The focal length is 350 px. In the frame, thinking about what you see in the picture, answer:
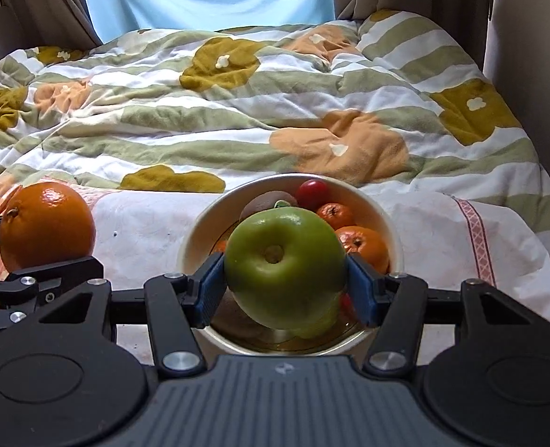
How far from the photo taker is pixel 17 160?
0.831m

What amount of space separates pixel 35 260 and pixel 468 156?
0.717 m

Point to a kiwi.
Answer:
[266, 199]

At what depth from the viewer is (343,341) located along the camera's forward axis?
0.814 feet

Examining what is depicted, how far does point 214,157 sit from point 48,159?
0.532m

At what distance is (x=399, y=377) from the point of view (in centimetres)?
5.8

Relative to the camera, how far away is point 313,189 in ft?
1.116

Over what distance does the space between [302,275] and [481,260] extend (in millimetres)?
268

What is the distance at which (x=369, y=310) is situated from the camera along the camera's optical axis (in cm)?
9.7

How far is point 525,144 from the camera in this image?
55.8 centimetres

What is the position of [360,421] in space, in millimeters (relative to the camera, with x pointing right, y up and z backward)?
(13, -31, -47)

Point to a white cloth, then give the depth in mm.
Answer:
[146, 235], 378 mm

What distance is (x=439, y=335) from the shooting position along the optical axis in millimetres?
262

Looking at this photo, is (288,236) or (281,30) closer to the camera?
(288,236)

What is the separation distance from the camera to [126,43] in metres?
1.163

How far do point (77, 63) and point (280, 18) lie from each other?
87.3 centimetres

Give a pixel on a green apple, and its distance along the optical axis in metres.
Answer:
(285,265), 0.121 metres

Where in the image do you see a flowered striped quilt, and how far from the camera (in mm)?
(230,112), 804 mm

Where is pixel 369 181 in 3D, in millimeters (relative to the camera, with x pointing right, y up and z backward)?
(179, 77, -647)

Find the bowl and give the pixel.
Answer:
(193, 235)

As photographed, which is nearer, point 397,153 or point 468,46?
point 397,153

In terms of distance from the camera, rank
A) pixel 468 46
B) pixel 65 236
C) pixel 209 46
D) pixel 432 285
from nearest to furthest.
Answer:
pixel 65 236, pixel 432 285, pixel 209 46, pixel 468 46
